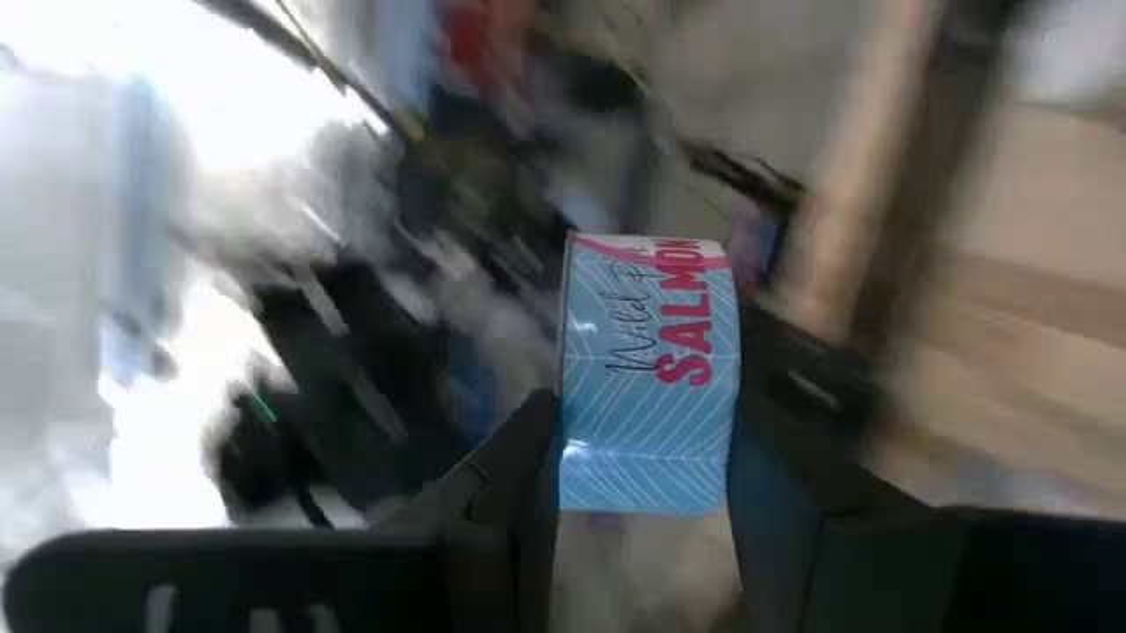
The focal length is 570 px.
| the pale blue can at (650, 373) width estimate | 0.032 meters |
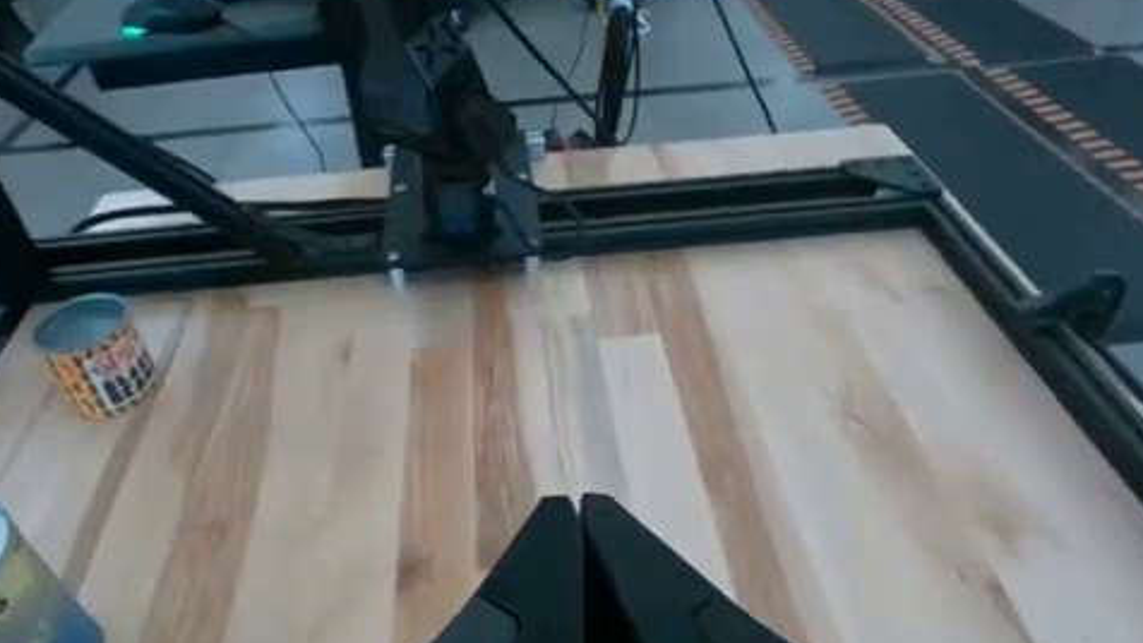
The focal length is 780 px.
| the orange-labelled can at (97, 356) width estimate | 0.057 meters |
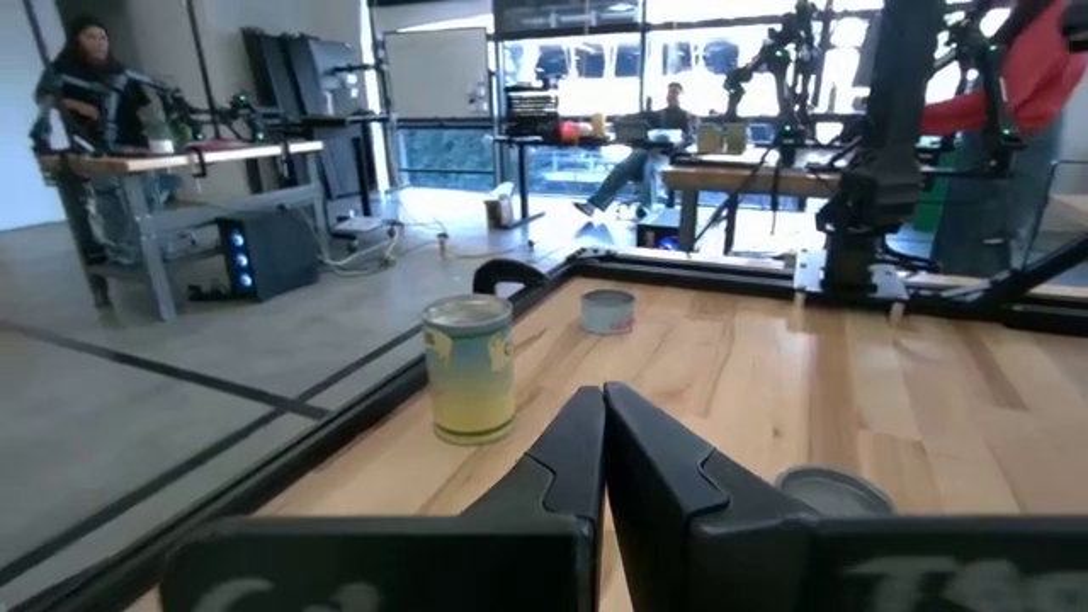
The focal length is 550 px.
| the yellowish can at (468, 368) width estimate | 0.065 meters |
